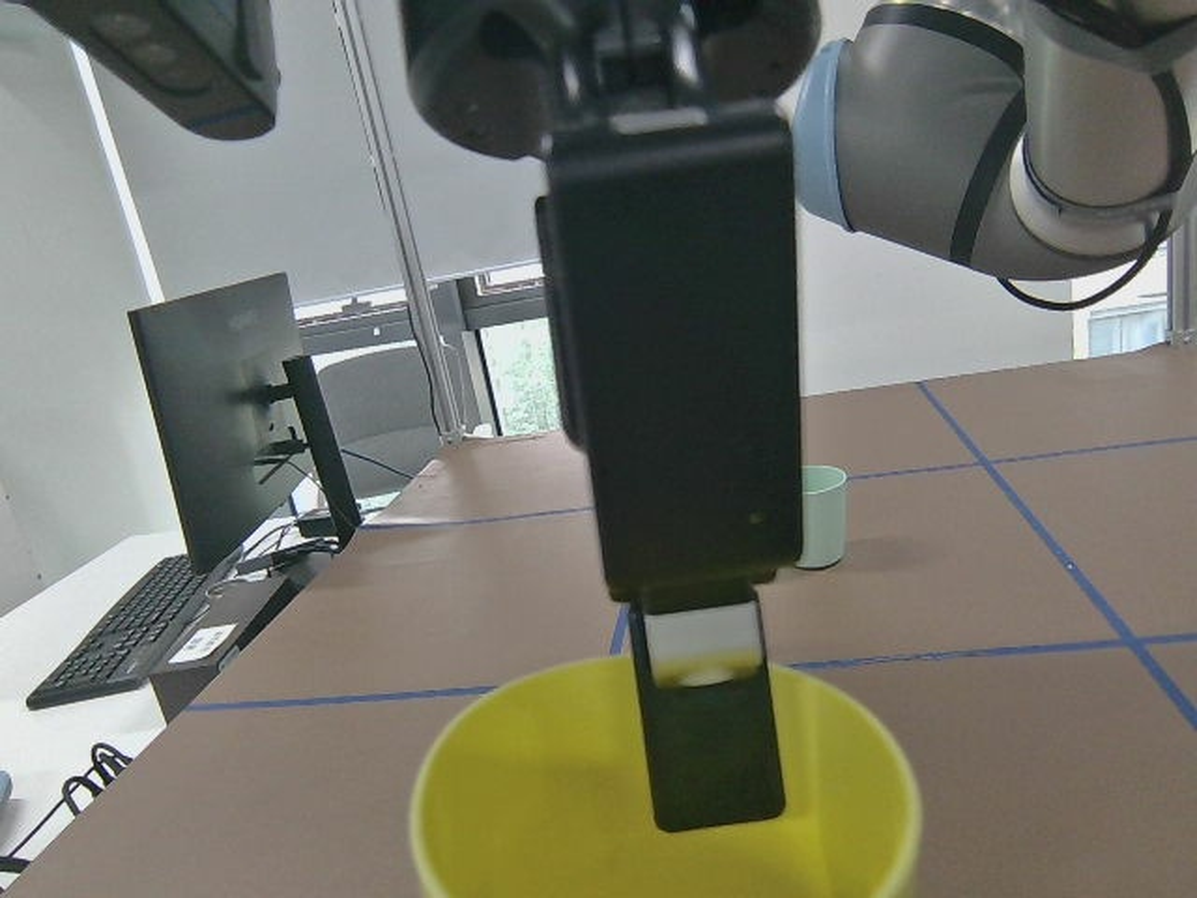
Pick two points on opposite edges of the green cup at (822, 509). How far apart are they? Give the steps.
Real size ≈ 10.1 cm
Endpoints: (820, 568), (825, 467)
Apparent size = √((825 − 820)² + (568 − 467)²) = 101 px
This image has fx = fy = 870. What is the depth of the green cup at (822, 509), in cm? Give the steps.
Distance from the camera = focal length × real size / apparent size = 870 × 10.1 / 101 = 87.0 cm
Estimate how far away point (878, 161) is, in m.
0.437
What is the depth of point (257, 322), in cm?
129.1
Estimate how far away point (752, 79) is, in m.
0.157
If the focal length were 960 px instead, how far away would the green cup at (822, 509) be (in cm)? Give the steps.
Distance from the camera = focal length × real size / apparent size = 960 × 10.1 / 101 = 96.0 cm
